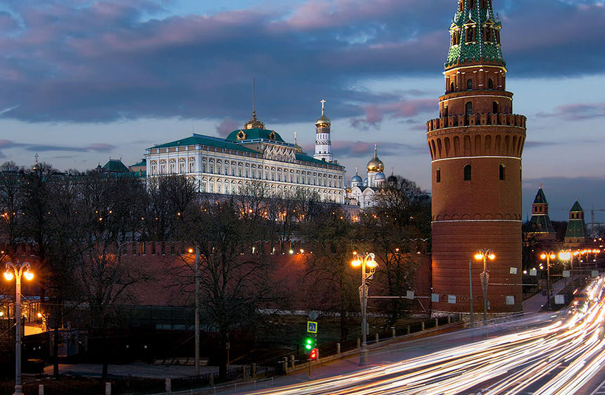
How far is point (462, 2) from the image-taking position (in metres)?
65.8

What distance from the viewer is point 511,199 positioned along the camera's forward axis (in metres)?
63.1

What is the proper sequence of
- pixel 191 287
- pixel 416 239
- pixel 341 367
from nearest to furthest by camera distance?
pixel 341 367 < pixel 191 287 < pixel 416 239

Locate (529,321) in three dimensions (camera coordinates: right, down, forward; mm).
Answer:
(16696, 9274, 59458)

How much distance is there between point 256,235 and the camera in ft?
172

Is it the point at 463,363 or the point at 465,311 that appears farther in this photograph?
the point at 465,311

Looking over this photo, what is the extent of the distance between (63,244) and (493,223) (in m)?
33.4

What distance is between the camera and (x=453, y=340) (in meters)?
47.7

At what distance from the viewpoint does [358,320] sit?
188ft

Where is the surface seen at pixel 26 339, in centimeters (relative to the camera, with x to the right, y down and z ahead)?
(-1495, 772, 4096)

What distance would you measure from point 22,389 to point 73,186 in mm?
34069

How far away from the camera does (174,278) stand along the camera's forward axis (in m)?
58.9

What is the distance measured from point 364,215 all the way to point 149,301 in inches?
799

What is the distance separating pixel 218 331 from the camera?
134 feet

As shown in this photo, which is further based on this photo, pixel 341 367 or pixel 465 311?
pixel 465 311

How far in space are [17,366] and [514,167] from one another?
152 ft

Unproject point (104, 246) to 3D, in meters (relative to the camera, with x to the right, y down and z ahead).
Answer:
(-13.55, 3.40, 52.52)

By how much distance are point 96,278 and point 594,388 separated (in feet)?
87.6

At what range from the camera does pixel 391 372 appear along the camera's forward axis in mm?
35676

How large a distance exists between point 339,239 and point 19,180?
74.0 feet

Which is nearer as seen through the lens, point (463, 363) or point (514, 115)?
point (463, 363)

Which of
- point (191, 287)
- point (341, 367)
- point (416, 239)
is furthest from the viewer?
point (416, 239)

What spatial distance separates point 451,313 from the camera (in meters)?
58.8
